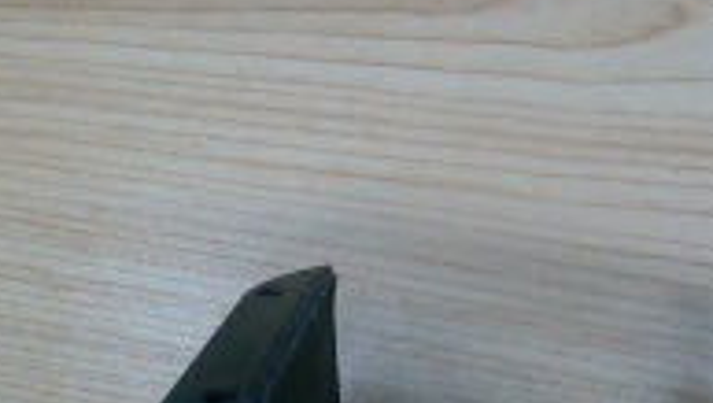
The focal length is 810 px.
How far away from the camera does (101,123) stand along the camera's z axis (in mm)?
148

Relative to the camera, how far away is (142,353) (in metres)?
0.120

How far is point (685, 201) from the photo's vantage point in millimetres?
123

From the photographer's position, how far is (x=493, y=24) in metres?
0.152

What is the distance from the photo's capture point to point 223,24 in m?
0.160

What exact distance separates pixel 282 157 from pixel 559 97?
49 mm

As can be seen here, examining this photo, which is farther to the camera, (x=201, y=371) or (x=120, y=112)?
(x=120, y=112)

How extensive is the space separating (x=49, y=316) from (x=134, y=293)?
1.3 centimetres

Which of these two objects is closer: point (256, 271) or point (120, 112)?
point (256, 271)

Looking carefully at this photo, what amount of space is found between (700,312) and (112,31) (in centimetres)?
11.8

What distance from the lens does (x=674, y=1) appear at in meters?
0.150

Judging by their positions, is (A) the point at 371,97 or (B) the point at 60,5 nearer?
(A) the point at 371,97

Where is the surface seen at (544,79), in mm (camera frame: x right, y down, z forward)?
(34, -21, 142)

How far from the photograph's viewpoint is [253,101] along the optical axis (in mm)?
147

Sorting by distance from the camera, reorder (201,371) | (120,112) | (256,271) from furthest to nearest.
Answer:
(120,112) → (256,271) → (201,371)

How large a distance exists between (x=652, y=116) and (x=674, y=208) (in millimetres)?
19

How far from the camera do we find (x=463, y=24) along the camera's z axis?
0.500 ft

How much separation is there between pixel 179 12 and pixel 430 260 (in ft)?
0.244

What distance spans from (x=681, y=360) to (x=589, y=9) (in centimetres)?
7.3

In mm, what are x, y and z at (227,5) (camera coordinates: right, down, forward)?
(-24, -37, 163)

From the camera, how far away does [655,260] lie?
118 millimetres

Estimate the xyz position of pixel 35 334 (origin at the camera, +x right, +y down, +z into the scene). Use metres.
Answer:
(-0.047, 0.020, 0.124)

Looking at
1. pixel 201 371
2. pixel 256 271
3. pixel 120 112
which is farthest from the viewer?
pixel 120 112
